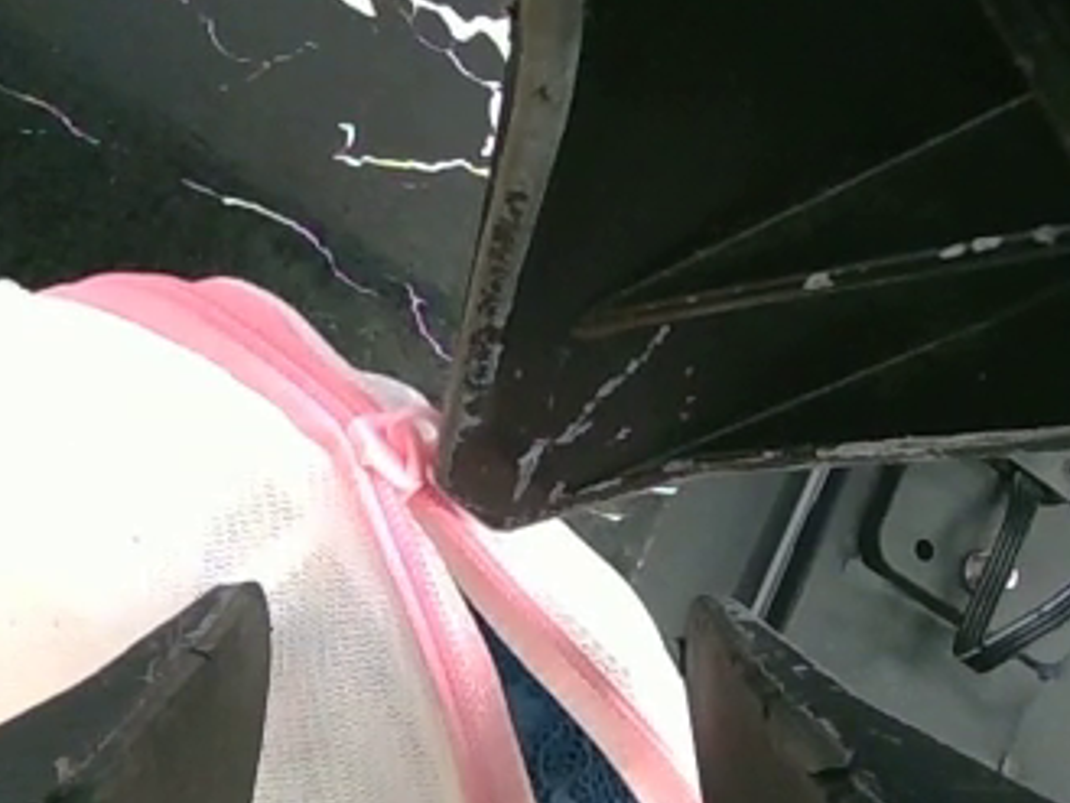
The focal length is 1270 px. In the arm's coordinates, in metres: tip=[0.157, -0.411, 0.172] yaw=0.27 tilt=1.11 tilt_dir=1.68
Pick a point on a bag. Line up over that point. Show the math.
Bag: at (76, 460)
Spot straight below the gripper: (471, 624)
Offset right in the picture ≈ -0.047 m
Offset up in the picture ≈ 0.022 m
Picture right, in the arm's axes = (cos(yaw), sin(yaw)) = (cos(0.27), sin(0.27)) = (0.964, 0.267)
Picture up, in the arm's axes = (-sin(yaw), cos(yaw)) = (-0.267, 0.964)
Move = offset right × picture right + offset up × picture up = -0.047 × (0.964, 0.267) + 0.022 × (-0.267, 0.964) = (-0.051, 0.009) m
Target = tip + move = (0.157, -0.411) + (-0.051, 0.009) = (0.106, -0.402) m
Distance to move = √((-0.051)² + 0.009²) = 0.052 m
Lined up before the move (within 0.02 m)? 0.052 ≥ 0.02, so no
